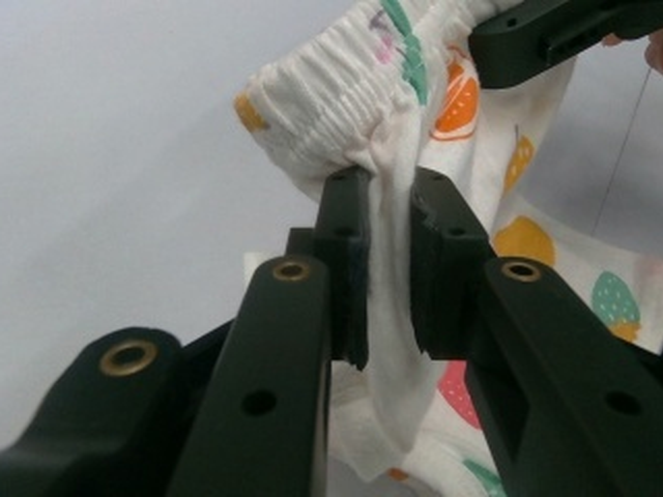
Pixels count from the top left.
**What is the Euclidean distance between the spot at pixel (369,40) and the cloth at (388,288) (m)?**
around 0.055 m

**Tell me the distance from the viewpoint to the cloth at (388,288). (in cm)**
around 9.9 cm

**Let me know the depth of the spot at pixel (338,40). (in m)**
around 0.098 m

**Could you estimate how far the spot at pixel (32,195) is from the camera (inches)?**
around 6.7 in

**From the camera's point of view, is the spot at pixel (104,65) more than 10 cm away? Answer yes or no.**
yes

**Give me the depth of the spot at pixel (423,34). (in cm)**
around 10.5 cm

